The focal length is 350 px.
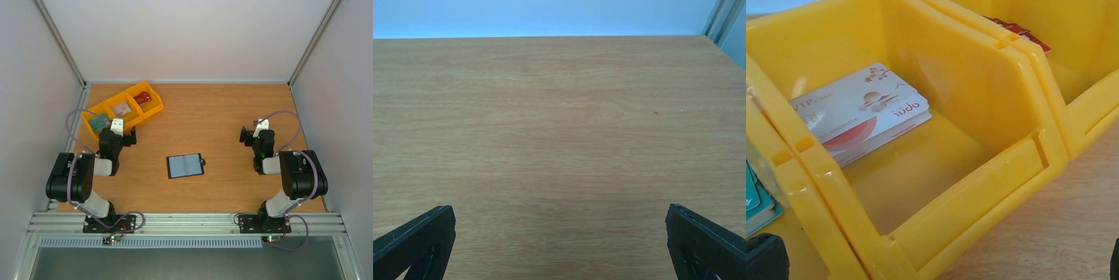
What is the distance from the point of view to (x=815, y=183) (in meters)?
0.128

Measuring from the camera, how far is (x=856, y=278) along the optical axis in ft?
0.433

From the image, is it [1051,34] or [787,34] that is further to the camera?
[1051,34]

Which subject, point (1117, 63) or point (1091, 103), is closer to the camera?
point (1091, 103)

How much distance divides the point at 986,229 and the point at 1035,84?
78 mm

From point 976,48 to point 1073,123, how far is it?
0.225 feet

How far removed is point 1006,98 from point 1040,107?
2.0cm

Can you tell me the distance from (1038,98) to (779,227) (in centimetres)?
16.1

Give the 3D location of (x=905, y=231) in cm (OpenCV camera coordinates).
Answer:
(-1.1, 3.8, 14.7)

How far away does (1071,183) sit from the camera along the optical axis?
0.215 meters

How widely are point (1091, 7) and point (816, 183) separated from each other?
0.759ft

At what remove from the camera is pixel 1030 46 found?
180 millimetres

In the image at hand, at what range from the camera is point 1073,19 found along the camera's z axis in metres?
0.265

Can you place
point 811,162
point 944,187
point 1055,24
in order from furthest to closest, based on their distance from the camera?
point 1055,24
point 944,187
point 811,162

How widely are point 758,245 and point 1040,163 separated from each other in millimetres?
138

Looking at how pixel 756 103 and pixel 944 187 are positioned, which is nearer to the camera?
pixel 756 103

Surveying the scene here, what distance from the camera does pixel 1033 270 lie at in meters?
0.178

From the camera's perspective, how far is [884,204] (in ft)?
0.678

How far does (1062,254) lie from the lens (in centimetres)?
18.3

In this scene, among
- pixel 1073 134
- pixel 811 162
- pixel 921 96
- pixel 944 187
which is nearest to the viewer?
pixel 811 162

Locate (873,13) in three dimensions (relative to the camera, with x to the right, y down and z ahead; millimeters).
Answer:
(-42, -92, 253)

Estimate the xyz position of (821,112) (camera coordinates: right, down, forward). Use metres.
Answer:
(-0.076, -0.019, 0.241)

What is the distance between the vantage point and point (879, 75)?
0.268 metres
